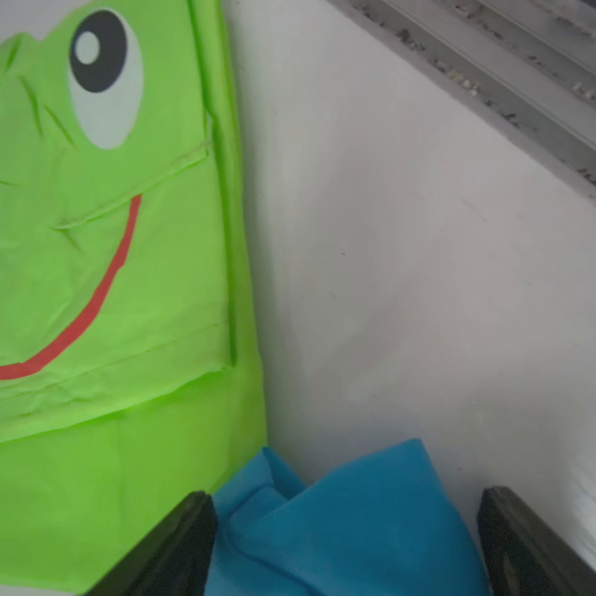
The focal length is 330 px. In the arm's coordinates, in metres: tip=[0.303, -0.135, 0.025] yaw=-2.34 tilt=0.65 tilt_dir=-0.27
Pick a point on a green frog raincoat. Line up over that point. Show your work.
Green frog raincoat: pixel (56, 258)
Going straight down, the gripper lands at: (343, 476)
Offset right in the image ≈ -0.120 m
Offset up in the image ≈ 0.072 m
Image right, in the arm's axes = (cos(yaw), sin(yaw)) = (cos(-2.34), sin(-2.34)) = (-0.696, -0.718)
Image up, in the arm's axes = (-sin(yaw), cos(yaw)) = (0.718, -0.696)
Move = offset right × image right + offset up × image up = -0.120 × (-0.696, -0.718) + 0.072 × (0.718, -0.696) = (0.135, 0.036) m
Target = tip + move = (0.303, -0.135) + (0.135, 0.036) = (0.438, -0.099) m
Distance to move = √(0.135² + 0.036²) = 0.140 m
Lined up before moving (within 0.02 m)? 0.140 ≥ 0.02, so no
